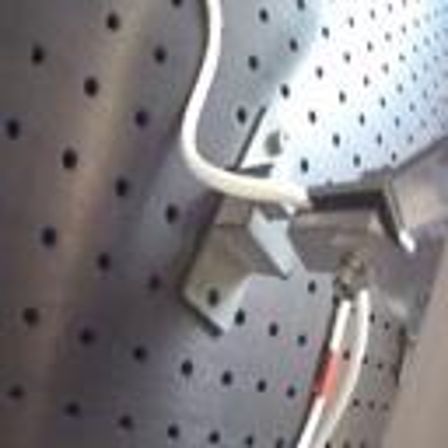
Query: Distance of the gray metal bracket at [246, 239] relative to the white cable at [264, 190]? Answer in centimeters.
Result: Looks like 2.8 centimeters.
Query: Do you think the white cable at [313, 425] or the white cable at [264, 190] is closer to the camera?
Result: Pretty sure it's the white cable at [264, 190].
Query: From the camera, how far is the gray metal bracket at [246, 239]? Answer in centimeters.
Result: Somewhere near 15.9 centimeters.
